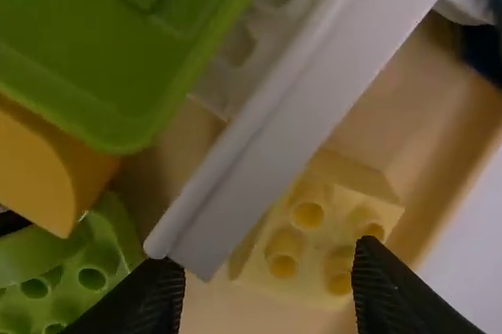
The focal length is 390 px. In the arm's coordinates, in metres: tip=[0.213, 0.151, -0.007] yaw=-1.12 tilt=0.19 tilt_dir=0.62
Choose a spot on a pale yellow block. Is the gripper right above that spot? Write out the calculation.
Pale yellow block: pixel (314, 236)
Where the gripper would land: (269, 260)
Offset right in the picture: about 0.010 m
Offset up in the picture: about 0.007 m
Picture right, in the arm's axes = (cos(yaw), sin(yaw)) = (cos(-1.12), sin(-1.12)) = (0.436, -0.900)
Picture up, in the arm's axes = (-sin(yaw), cos(yaw)) = (0.900, 0.436)
Move = offset right * picture right + offset up * picture up = 0.010 * (0.436, -0.900) + 0.007 * (0.900, 0.436) = (0.011, -0.006) m
Goal = tip + move = (0.213, 0.151) + (0.011, -0.006) = (0.224, 0.145) m
Length of the move = sqrt(0.011^2 + (-0.006)^2) = 0.013 m
Lined up (within 0.02 m)? 0.013 < 0.02, so yes
